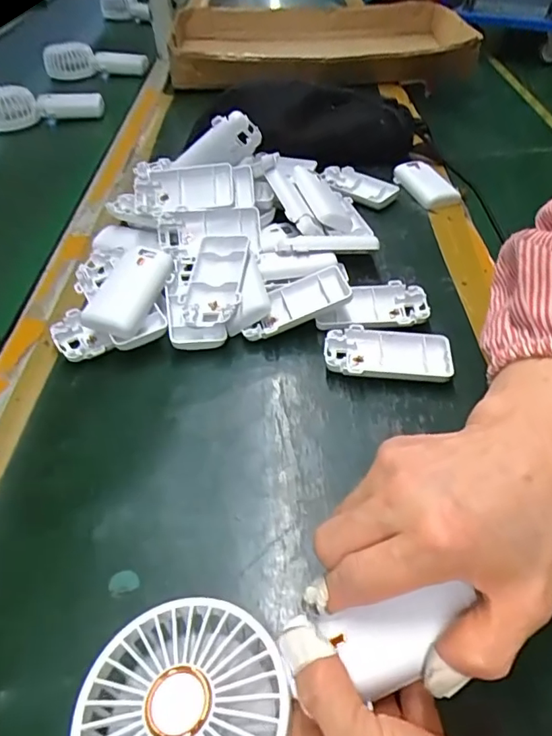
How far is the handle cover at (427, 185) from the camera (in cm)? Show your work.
Edges: (401, 163), (449, 206)
Physical span ≈ 7.3 cm
Apparent span = √((449 − 401)² + (206 − 163)²) = 64 px
Focal length ≈ 510 px
Distance from the camera = focal length × physical span ÷ apparent span = 510 × 7.3 ÷ 64 = 58.2 cm
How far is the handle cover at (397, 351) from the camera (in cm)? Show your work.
Edges: (323, 351), (453, 361)
Physical span ≈ 9.9 cm
Apparent span = √((453 − 323)² + (361 − 351)²) = 130 px
Distance from the camera = focal length × physical span ÷ apparent span = 510 × 9.9 ÷ 130 = 38.8 cm
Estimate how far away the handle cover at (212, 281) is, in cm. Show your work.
Edges: (224, 236), (205, 327)
Physical span ≈ 7.7 cm
Apparent span = √((224 − 205)² + (327 − 236)²) = 93 px
Distance from the camera = focal length × physical span ÷ apparent span = 510 × 7.7 ÷ 93 = 42.2 cm
